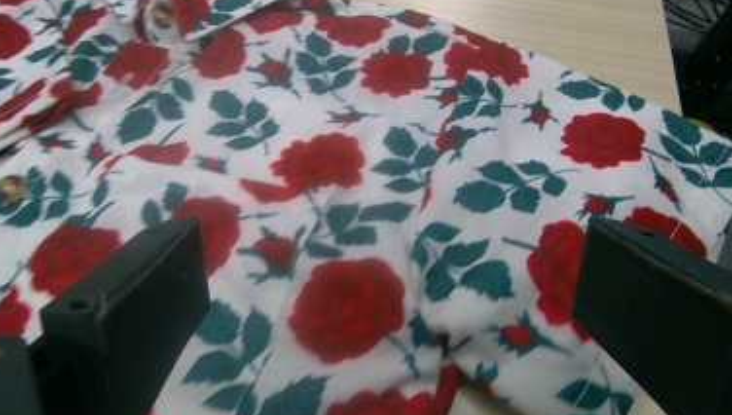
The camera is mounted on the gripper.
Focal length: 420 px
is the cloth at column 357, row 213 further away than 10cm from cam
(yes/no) Yes
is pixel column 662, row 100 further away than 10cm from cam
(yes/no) Yes
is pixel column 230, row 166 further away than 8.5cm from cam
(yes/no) Yes
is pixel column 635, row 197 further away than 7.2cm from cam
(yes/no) Yes
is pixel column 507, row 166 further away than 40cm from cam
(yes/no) No
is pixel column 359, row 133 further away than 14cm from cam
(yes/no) Yes
